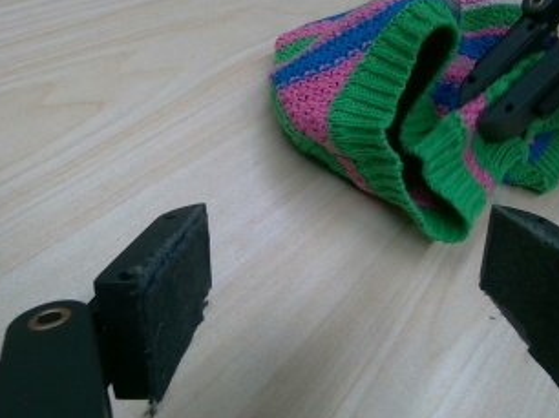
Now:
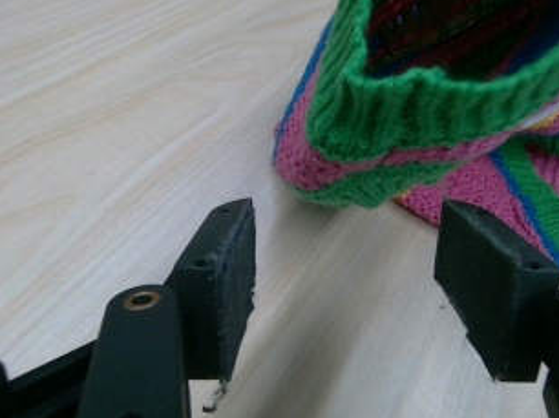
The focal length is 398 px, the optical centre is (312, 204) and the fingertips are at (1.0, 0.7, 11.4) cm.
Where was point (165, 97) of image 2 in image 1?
[247, 18]
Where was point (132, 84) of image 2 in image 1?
[224, 6]
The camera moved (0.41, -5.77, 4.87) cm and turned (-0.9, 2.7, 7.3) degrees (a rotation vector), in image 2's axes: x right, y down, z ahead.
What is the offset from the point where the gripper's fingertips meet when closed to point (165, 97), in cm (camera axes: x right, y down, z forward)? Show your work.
Match in image 1: (247, 18)
Lens distortion: small
With the camera's turn undone = (247, 18) rotated by (0.9, -2.7, -7.3) degrees = (203, 20)
Disparity in y = 20 - 97 = -77 px
Pixels from centre = 20 - 204 = -184 px
Depth = (focal length × move down - pixels from centre × move ahead) / disparity = (398 × (-5.77) - (-184) × 4.87) / (-77) = (-2296.46 - (-896.08)) / (-77) = -1400.38 / (-77) = 18.2 cm
Right of the camera = (x - centre x) × depth / focal length = (165 - 312) × 18.2 / 398 = -6.7 cm
Down from the camera = (y - centre y) × depth / focal length = (97 - 204) × 18.2 / 398 = -4.9 cm
Offset = (right, down, depth) - fingertips = (-6.7, -4.9, 18.2) - (1.0, 0.7, 11.4) = (-7.7, -5.6, 6.8) cm
If I closed now, would that point be between the fingertips? no
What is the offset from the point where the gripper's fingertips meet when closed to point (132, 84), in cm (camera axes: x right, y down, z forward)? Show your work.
Match in image 1: (224, 6)
Lens distortion: small
With the camera's turn undone = (224, 6) rotated by (0.9, -2.7, -7.3) degrees = (178, 10)
Disparity in y = 10 - 84 = -74 px
Pixels from centre = 10 - 204 = -194 px
Depth = (focal length × move down - pixels from centre × move ahead) / disparity = (398 × (-5.77) - (-194) × 4.87) / (-74) = (-2296.46 - (-944.78)) / (-74) = -1351.68 / (-74) = 18.3 cm
Right of the camera = (x - centre x) × depth / focal length = (132 - 312) × 18.3 / 398 = -8.3 cm
Down from the camera = (y - centre y) × depth / focal length = (84 - 204) × 18.3 / 398 = -5.5 cm
Offset = (right, down, depth) - fingertips = (-8.3, -5.5, 18.3) - (1.0, 0.7, 11.4) = (-9.3, -6.2, 6.9) cm
If I closed now, would that point be between the fingertips? no
